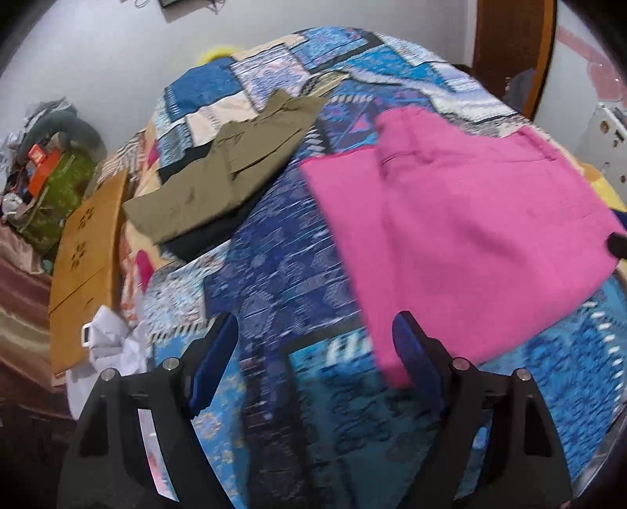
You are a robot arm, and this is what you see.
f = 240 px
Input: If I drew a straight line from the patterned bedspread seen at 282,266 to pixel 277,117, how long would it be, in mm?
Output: Approximately 301 millimeters
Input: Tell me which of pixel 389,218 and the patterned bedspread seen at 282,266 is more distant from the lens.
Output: The patterned bedspread seen at 282,266
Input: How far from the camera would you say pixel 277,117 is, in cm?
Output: Approximately 35.5 centimeters
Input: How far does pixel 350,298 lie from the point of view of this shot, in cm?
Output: Approximately 13.9 centimeters
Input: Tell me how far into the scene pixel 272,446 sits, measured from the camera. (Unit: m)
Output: Approximately 0.100 meters
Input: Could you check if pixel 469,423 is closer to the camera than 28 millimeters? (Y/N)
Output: N
